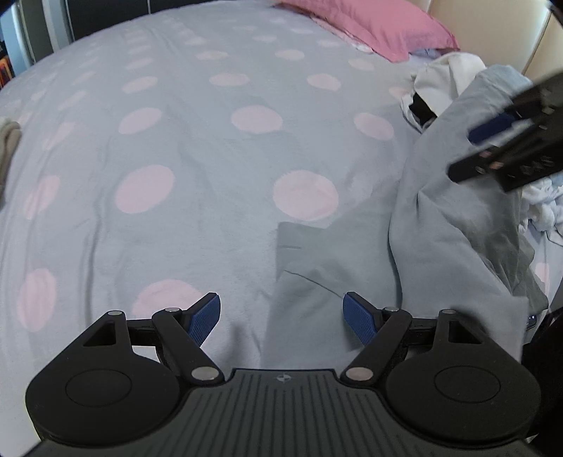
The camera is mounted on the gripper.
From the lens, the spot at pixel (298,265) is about 9.6 in away.
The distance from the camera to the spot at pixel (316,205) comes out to 11.4 in.
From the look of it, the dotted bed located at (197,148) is 12.9 in from the camera.
